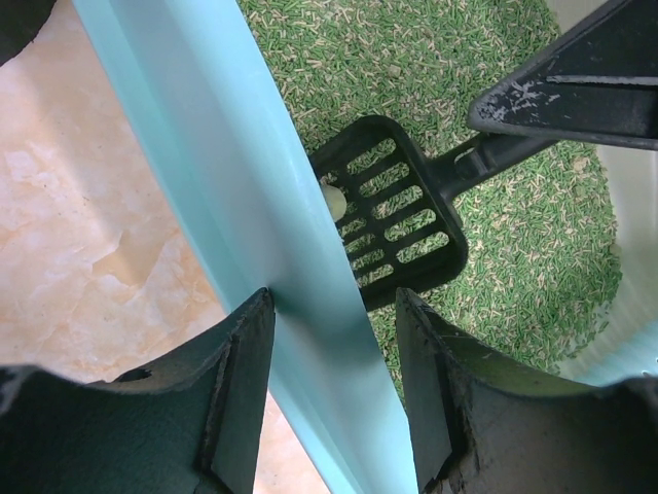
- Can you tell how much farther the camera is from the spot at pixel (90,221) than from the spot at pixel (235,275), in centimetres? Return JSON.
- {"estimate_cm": 7}
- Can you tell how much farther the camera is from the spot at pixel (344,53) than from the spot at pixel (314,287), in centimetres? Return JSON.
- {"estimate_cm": 14}
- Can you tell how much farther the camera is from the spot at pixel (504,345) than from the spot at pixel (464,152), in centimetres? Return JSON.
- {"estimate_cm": 11}
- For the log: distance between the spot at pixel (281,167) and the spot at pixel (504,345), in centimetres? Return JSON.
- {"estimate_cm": 26}
